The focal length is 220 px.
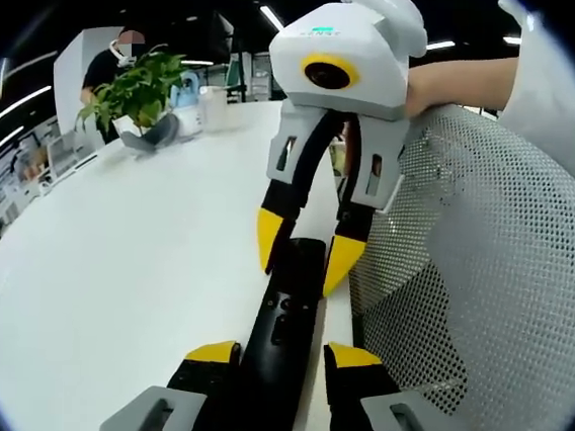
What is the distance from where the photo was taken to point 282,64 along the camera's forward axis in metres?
0.084

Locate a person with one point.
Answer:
(122, 53)

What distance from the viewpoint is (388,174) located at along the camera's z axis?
11.7 centimetres

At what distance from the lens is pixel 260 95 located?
5343 mm

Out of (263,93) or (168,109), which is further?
(263,93)

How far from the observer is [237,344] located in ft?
0.312

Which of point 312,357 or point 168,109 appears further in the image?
point 168,109

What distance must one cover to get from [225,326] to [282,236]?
75mm

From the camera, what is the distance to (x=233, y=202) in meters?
0.251

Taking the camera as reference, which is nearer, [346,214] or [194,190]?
[346,214]

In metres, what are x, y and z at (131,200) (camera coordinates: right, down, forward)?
(-0.242, -0.030, 0.268)

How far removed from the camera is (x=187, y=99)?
1.648 ft

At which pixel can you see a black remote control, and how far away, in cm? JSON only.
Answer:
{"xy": [284, 321], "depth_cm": 11.2}

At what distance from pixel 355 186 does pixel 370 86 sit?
61mm

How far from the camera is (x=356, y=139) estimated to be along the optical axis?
14.0 centimetres

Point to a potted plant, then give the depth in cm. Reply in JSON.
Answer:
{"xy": [138, 88], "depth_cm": 39.8}

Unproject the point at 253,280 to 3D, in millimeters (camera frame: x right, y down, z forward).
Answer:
(-26, 50, 159)

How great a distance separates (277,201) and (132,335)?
150mm

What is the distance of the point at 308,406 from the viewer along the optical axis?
83 mm

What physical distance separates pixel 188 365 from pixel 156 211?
0.749 feet

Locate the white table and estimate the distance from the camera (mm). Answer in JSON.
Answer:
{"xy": [122, 260], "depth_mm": 170}
